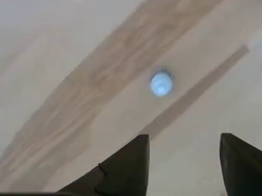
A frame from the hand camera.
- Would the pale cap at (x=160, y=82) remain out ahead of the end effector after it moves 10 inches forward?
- No.
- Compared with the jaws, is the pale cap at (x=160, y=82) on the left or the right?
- Left.
